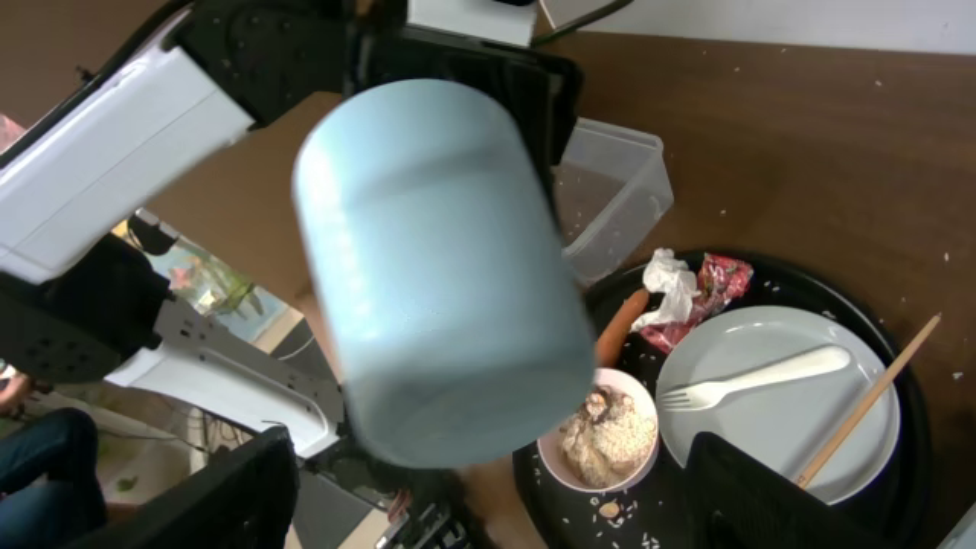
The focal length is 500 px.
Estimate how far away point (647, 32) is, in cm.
87.7
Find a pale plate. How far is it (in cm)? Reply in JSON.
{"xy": [781, 418], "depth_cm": 43.1}
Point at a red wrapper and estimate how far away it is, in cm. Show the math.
Pixel: (723, 275)
Opposite edges: (661, 348), (737, 259)
Size in pixels = √((737 - 661)² + (348 - 259)²) = 117 px
Actual size ≈ 12.5 cm
Distance from the camera = focal length × actual size / size in pixels = 500 × 12.5 / 117 = 53.4 cm
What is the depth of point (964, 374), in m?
0.39
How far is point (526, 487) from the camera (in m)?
0.51
